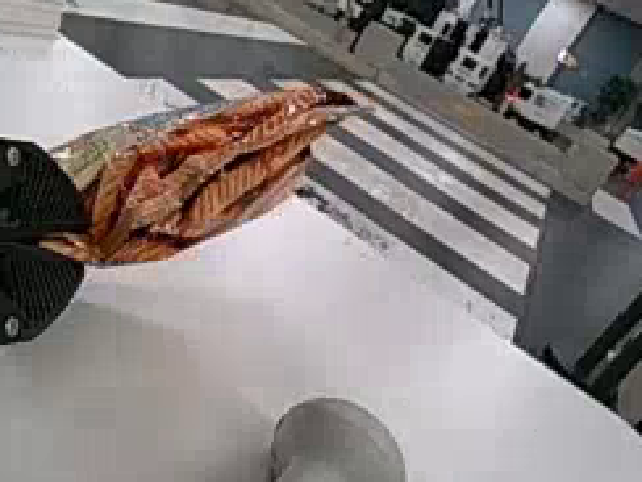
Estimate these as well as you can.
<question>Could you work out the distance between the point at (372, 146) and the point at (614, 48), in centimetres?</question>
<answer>822.5 cm</answer>
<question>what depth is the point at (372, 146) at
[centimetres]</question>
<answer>410.5 cm</answer>
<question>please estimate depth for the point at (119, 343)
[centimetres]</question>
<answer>33.2 cm</answer>
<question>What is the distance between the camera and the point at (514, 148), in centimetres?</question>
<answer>670.9 cm</answer>
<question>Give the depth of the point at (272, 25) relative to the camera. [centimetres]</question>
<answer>654.7 cm</answer>
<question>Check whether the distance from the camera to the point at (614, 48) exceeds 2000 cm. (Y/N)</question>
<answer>N</answer>
